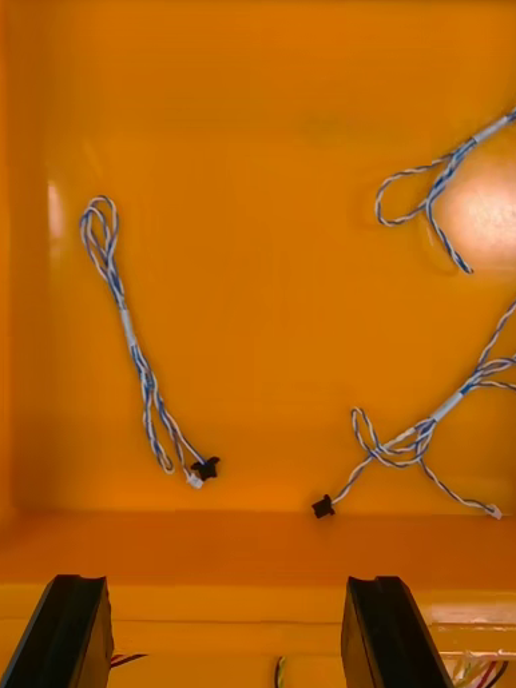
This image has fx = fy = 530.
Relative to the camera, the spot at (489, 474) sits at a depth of 29.0 cm.
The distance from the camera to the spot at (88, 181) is 26.1 cm.
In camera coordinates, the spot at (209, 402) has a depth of 27.6 cm.
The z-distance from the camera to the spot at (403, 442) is 28.4 cm.
